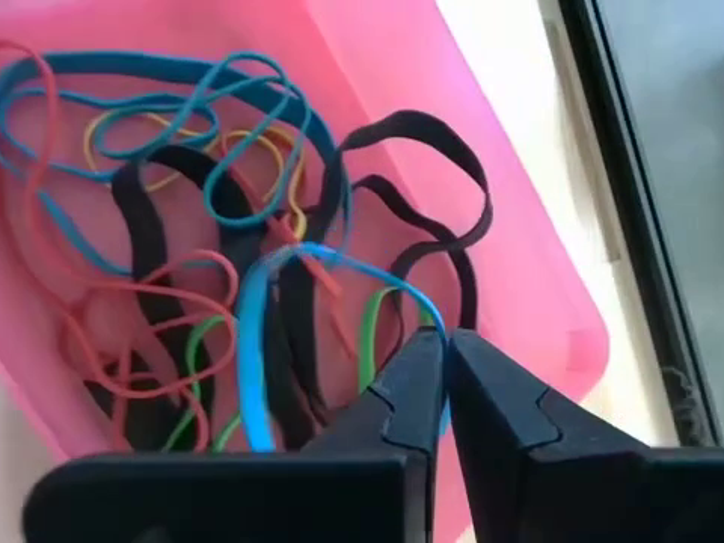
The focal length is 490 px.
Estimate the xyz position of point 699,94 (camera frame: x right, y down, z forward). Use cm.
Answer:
(143.5, -75.6, 195.1)

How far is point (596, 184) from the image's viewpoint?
0.323 meters

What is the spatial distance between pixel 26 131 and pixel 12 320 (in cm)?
6.8

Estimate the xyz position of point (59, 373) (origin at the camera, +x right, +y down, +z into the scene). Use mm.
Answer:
(-107, 36, 184)

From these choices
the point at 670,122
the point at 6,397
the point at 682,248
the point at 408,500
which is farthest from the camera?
the point at 670,122

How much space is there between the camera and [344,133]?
244 mm

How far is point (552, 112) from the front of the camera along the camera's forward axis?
1.038ft

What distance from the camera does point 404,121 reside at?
21.4 cm

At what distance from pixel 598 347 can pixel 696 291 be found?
1848mm

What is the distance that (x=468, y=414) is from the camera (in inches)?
3.38

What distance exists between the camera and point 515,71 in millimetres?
307

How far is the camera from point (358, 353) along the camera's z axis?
0.217m

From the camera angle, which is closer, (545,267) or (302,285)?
(302,285)

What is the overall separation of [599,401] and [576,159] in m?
0.159

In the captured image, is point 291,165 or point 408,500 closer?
point 408,500

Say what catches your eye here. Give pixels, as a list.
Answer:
- blue band (254, 347)

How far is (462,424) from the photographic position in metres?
0.090

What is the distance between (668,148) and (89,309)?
6.900 feet
